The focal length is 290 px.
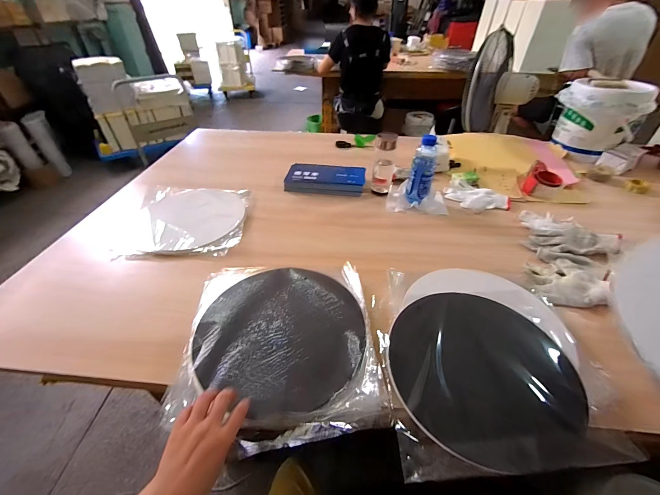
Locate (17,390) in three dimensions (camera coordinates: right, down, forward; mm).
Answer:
(-1258, 576, 1183)

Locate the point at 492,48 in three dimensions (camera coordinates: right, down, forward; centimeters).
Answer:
(67.0, -81.9, 120.9)

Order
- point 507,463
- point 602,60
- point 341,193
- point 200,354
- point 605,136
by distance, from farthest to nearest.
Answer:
point 602,60 > point 605,136 > point 341,193 > point 200,354 > point 507,463

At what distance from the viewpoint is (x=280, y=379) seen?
46.7 cm

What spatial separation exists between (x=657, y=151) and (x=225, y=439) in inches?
66.01

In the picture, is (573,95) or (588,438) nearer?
(588,438)

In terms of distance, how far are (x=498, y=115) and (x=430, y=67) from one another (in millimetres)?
1392

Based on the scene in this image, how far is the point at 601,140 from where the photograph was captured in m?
1.094

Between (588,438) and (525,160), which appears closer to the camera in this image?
(588,438)

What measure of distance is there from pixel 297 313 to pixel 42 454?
4.100ft

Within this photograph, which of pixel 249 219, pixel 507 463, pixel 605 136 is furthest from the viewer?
pixel 605 136

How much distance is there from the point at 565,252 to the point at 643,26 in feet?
6.290

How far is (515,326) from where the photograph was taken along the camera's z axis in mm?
570

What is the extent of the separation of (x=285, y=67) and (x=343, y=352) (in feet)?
8.242

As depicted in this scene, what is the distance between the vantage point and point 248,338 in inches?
20.28

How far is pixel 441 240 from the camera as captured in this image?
33.03 inches

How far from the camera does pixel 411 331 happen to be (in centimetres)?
53.4

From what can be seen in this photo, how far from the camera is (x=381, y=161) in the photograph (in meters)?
0.929

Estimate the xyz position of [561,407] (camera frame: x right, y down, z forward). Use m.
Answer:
(0.359, 0.248, 0.456)

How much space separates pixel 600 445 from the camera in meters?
0.410

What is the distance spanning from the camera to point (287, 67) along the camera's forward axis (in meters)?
2.327

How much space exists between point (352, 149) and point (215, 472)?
1.168 meters

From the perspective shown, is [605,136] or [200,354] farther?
[605,136]
